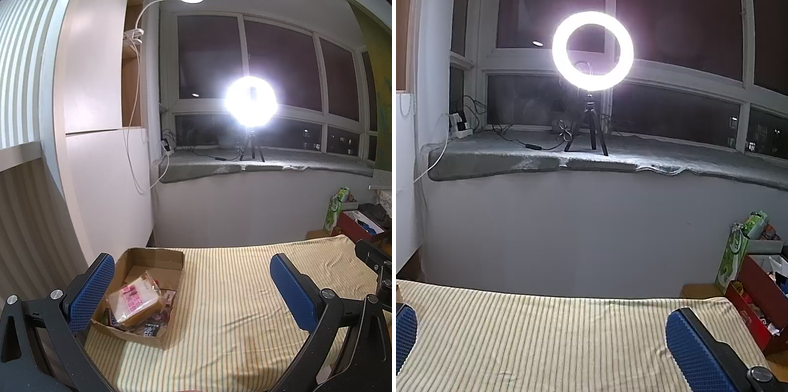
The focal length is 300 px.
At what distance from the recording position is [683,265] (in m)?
1.07

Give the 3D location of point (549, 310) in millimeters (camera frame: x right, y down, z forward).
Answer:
(-71, 205, 513)

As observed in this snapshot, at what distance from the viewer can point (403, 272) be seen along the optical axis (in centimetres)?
86.5

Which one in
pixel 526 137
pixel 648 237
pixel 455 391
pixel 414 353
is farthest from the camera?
pixel 526 137

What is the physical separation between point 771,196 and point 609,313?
0.86m

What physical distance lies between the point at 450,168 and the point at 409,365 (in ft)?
2.20

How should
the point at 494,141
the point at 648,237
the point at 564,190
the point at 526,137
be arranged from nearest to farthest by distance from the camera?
the point at 564,190
the point at 648,237
the point at 494,141
the point at 526,137

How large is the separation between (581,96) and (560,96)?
11.9cm

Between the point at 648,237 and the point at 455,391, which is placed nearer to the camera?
the point at 455,391

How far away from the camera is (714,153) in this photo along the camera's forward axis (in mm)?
1467

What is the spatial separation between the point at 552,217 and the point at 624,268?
0.32m

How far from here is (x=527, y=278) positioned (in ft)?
3.37

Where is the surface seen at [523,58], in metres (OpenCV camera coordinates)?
(-0.341, -0.748, 1.491)

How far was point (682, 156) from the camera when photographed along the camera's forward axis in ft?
3.91

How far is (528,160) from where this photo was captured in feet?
2.95

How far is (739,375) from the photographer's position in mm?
68

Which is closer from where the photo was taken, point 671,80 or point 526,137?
point 526,137

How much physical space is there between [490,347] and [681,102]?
163.3cm

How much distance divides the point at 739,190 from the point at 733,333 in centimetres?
64.6

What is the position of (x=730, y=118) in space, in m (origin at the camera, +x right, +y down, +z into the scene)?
(0.879, -0.488, 1.724)

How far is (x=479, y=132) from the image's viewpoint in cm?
137.0

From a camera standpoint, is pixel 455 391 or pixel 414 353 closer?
pixel 455 391

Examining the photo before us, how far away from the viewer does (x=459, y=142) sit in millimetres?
1034
